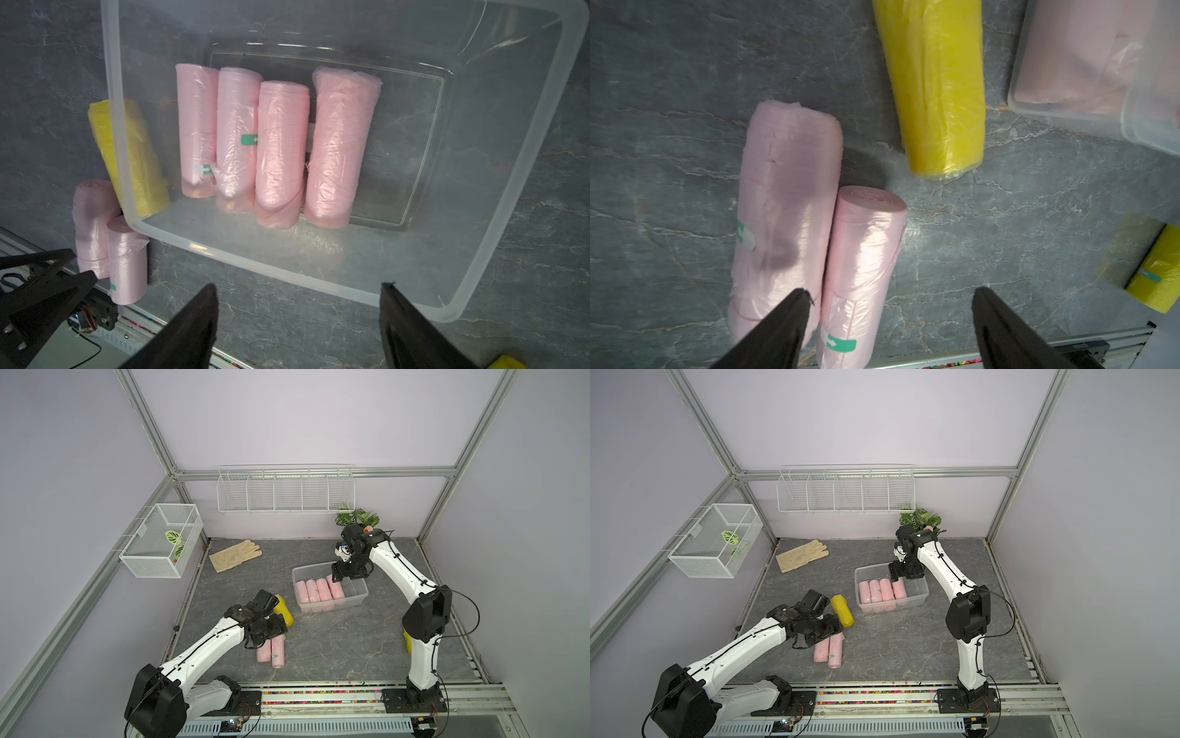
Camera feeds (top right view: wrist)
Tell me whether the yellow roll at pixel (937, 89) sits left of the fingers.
nope

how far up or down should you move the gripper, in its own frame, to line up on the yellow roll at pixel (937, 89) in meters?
0.079 up

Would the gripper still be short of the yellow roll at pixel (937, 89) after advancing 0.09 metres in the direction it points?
nope

